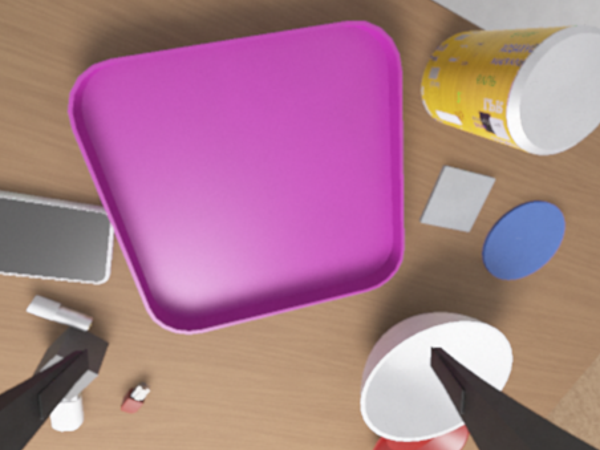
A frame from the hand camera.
Given the can at 525,84 and the battery at 60,313, return the one farther from the camera. Answer in JSON.
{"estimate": "battery"}
Given the bowl at 410,381 and the cube at 69,344, return the one farther from the camera. Answer in JSON.
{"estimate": "bowl"}
Given pixel 558,148 and pixel 250,303, return the one farther from the camera. Answer in JSON.
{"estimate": "pixel 250,303"}
Given the plug at 134,398 and the phone at 31,235, return the one farther from the camera. Answer in JSON.
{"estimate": "plug"}
Given the tile at 455,198 and the tray at 250,170, return the one farther from the camera. Answer in JSON.
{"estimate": "tile"}
Given pixel 137,27 and pixel 583,81, return the one farther from the camera. Answer in JSON.
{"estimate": "pixel 137,27"}
